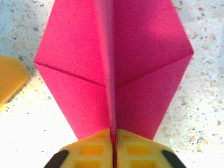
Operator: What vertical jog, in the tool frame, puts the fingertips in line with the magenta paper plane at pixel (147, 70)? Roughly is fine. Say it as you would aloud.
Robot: Forty-two millimetres up
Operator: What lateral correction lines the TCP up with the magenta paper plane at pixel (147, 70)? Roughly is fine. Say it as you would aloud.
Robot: Twenty-one millimetres to the right
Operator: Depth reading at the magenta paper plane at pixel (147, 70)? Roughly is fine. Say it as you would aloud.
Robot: Eighty-seven millimetres
